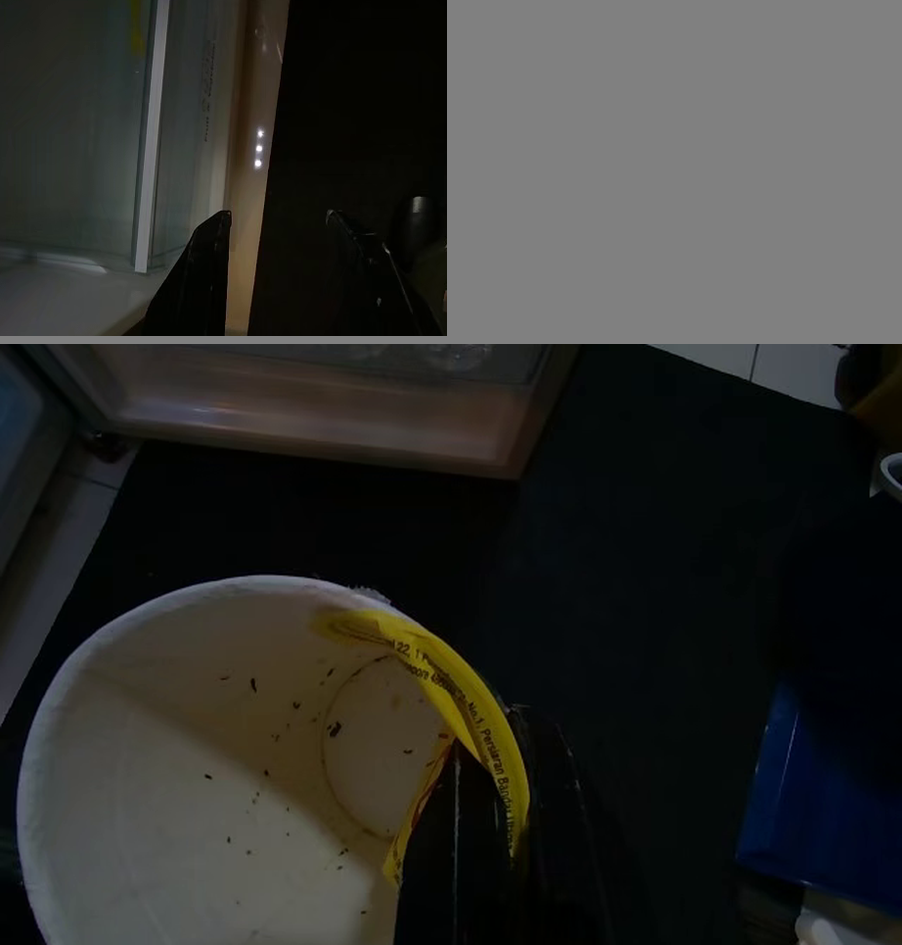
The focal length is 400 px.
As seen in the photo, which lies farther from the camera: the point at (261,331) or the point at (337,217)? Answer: The point at (261,331).
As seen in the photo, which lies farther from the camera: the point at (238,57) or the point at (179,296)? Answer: The point at (238,57).
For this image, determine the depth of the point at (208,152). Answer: Around 601 mm.
